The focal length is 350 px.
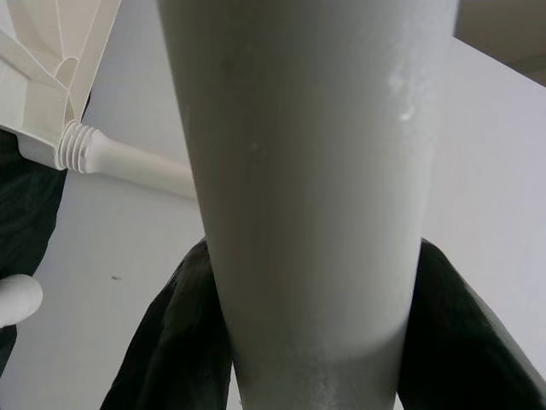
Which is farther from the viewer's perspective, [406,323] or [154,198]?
[154,198]

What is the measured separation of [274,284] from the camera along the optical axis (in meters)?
0.056

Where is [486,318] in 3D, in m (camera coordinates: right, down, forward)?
(0.037, 0.020, 0.059)

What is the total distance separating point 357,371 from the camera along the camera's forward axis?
0.062m

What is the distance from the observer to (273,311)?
58 millimetres

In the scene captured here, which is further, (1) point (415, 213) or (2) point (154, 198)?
(2) point (154, 198)

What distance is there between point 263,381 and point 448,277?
41mm

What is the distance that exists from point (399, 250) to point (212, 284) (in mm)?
35

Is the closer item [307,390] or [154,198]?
[307,390]

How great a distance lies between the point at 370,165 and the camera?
2.05 inches

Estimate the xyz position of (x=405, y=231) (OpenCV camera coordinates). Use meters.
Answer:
(0.022, 0.005, 0.056)

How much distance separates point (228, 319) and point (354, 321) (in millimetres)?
23

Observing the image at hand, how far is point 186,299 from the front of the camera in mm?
63

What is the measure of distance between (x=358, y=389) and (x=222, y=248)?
3.8 cm

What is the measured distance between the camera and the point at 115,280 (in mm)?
440

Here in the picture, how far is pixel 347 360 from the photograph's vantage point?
0.061 metres

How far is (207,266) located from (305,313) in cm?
2.3

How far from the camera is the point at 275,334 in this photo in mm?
60

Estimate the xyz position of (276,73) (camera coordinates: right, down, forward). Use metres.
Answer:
(0.001, -0.019, 0.051)

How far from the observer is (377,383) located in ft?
0.215
